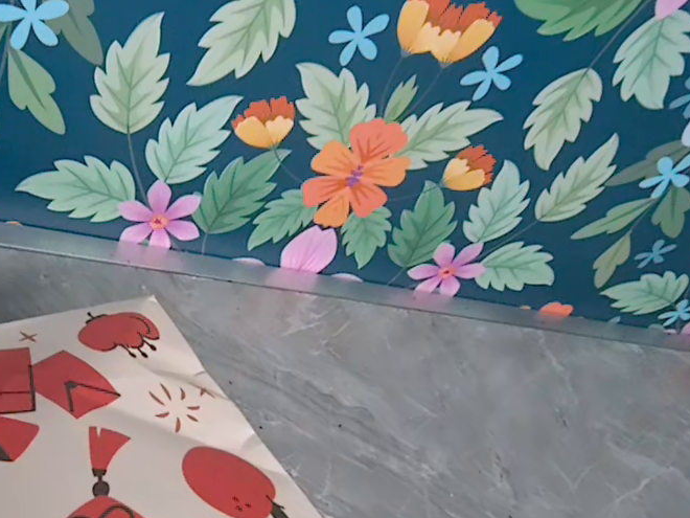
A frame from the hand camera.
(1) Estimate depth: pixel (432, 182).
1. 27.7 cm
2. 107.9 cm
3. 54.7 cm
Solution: 3.
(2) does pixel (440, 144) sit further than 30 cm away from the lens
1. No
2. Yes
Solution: 2.
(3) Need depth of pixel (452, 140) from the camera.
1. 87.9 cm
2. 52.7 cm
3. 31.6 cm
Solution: 2.
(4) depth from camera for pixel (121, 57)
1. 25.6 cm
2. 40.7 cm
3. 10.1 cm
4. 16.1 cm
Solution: 2.
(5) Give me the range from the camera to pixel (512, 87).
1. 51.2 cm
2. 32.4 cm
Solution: 1.
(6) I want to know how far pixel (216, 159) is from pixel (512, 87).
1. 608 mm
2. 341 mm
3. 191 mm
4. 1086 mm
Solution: 3.
